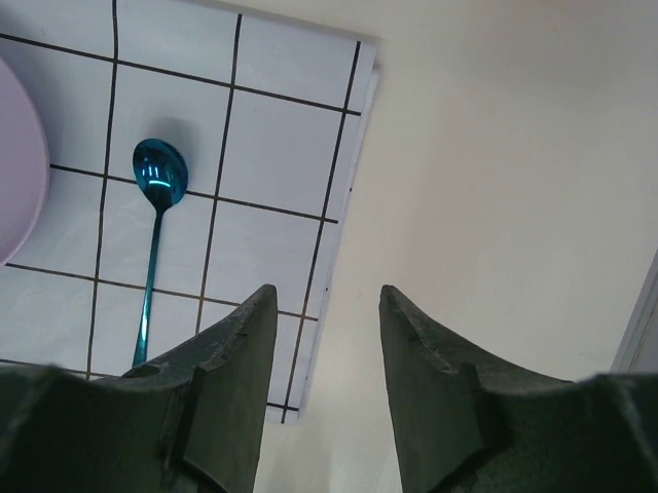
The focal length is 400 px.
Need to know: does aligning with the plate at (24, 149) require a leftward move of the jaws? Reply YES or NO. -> YES
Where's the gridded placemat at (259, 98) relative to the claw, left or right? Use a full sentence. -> The lateral correction needed for the gridded placemat at (259, 98) is to the left.
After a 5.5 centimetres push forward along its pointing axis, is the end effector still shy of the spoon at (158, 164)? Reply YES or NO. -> YES
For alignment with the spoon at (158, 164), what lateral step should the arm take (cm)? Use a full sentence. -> The lateral move that lines the hand up with the spoon at (158, 164) is 11.4 centimetres to the left.
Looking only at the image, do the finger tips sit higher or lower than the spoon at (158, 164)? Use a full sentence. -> In the image, the finger tips appear lower than the spoon at (158, 164).
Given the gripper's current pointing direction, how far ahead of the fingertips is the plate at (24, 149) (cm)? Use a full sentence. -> The fingertips would draw even with the plate at (24, 149) after a forward move of 15.0 centimetres.
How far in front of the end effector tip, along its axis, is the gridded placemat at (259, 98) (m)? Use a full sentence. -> The remaining forward travel before the fingers are even with the gridded placemat at (259, 98) is 0.186 metres.
